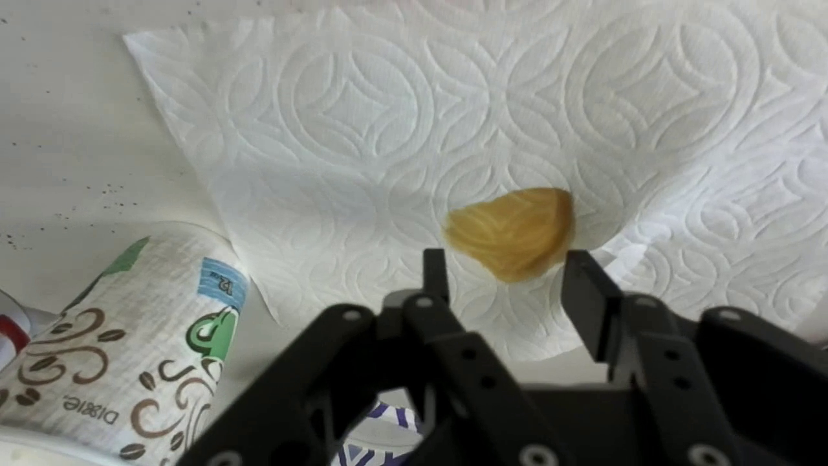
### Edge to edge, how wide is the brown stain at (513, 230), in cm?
5.2 cm

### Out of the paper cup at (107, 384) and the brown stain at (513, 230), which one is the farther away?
the brown stain

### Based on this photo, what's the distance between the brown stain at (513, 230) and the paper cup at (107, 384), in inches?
6.6 in

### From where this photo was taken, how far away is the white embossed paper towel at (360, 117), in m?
0.185 m

